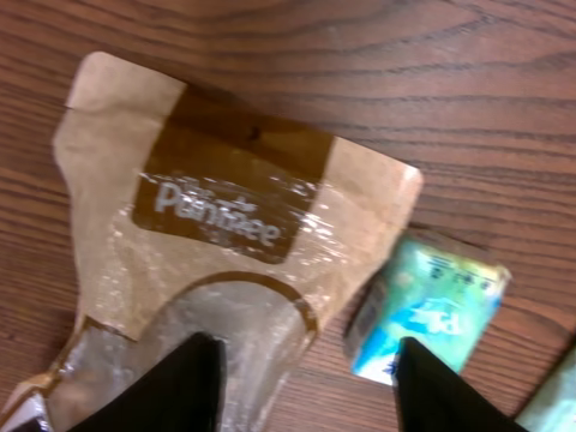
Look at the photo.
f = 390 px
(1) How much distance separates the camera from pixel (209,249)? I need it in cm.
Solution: 17.4 cm.
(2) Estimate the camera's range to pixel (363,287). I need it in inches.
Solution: 7.9 in.
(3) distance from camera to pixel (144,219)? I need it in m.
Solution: 0.164 m.
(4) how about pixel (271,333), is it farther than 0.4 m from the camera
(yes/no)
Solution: No.
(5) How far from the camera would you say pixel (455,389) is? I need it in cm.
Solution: 6.5 cm.
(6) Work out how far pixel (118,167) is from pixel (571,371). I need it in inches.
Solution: 9.6 in.
